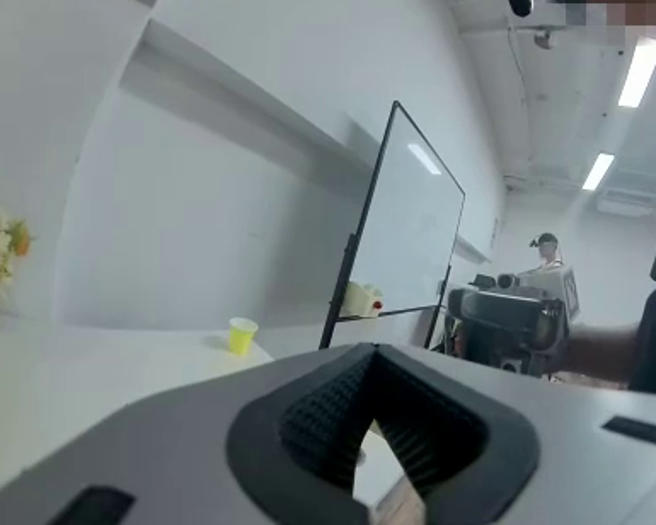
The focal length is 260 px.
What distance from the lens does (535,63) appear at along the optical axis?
1.498 meters

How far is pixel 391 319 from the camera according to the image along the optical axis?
79.66 inches

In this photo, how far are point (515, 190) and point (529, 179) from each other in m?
0.530

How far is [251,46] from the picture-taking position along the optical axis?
59.2 cm

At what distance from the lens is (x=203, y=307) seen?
0.924 m

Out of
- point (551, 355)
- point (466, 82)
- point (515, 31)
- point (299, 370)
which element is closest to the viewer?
point (299, 370)

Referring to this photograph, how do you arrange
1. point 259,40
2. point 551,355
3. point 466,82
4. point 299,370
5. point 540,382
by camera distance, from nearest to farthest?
point 540,382
point 299,370
point 551,355
point 259,40
point 466,82

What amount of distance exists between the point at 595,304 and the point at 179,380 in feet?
17.847

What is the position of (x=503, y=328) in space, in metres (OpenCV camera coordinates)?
(0.151, 0.063, 0.194)

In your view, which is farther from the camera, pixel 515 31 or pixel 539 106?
pixel 539 106

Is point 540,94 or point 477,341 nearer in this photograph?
point 477,341

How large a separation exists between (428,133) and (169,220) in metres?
1.538

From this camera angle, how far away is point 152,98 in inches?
23.47

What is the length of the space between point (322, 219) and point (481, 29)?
82.12 inches

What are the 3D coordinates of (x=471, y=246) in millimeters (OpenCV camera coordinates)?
(1793, -168, 2914)

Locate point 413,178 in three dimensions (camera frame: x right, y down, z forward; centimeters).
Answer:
(40.0, -39.8, 112.2)

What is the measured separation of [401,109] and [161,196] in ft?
3.107

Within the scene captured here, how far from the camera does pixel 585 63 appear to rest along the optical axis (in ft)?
3.882

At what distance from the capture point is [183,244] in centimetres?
81.2

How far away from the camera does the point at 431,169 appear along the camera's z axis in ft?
4.100

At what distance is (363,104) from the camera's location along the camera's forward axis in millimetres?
983

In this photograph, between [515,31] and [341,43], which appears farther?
[515,31]

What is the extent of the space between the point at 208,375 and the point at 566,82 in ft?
11.336
